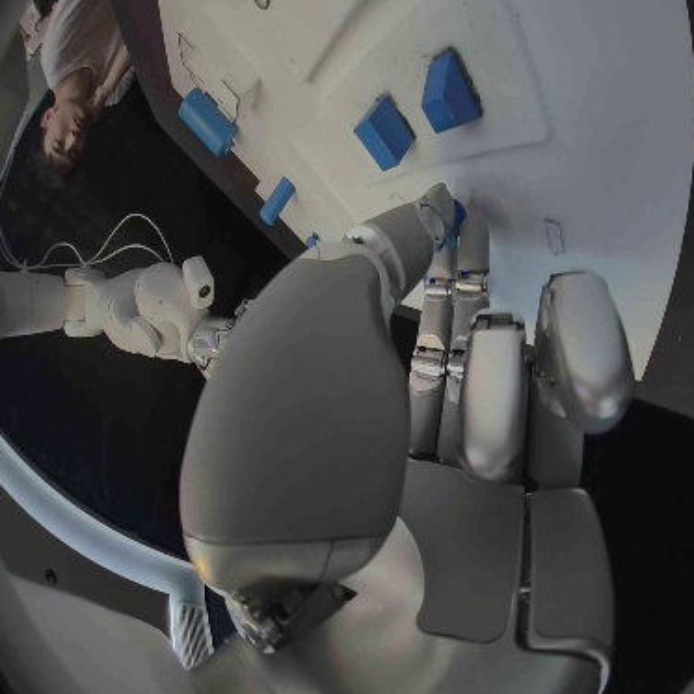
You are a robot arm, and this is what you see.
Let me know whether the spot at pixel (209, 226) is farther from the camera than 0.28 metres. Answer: Yes.
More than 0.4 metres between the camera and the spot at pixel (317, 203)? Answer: No.
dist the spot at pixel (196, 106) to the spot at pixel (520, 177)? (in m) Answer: 0.264
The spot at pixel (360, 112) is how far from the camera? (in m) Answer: 0.099
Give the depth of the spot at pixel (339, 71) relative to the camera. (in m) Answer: 0.091
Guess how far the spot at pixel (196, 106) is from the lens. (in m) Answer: 0.171
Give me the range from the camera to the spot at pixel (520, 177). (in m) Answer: 0.078
